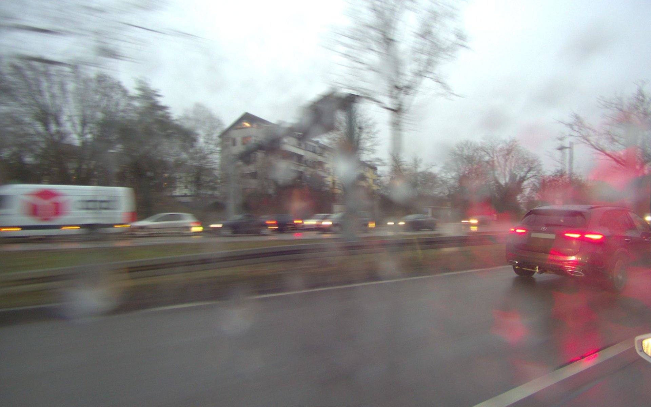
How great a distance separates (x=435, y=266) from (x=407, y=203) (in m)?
43.3

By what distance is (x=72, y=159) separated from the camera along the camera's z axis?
31531 mm

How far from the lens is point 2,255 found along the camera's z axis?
8.52m

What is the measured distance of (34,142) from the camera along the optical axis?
29551mm

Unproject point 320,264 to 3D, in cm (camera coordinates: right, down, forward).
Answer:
(-20, 146, 862)

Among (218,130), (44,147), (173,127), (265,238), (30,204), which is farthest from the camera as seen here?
(218,130)

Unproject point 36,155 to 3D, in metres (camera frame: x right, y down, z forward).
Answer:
(-23.16, -3.84, 26.51)

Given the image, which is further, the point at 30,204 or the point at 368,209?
the point at 368,209

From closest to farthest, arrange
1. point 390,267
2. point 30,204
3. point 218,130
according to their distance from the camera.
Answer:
point 390,267, point 30,204, point 218,130

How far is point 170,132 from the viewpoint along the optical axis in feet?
110

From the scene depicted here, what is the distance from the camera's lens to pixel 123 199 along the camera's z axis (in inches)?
673

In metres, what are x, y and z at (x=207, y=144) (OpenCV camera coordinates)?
(-14.17, -6.91, 39.24)

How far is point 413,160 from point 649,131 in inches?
1239

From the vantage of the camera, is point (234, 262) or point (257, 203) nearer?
point (234, 262)

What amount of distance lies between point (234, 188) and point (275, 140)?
37.5 ft

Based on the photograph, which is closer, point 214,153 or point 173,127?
point 173,127

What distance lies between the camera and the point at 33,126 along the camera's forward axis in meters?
26.2

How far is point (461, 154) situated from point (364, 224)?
3447 cm

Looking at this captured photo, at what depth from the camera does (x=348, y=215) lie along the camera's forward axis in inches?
548

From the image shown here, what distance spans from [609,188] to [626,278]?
14.2m

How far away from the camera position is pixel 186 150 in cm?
3062

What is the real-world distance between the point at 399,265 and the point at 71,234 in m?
16.0

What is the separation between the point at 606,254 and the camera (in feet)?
19.5
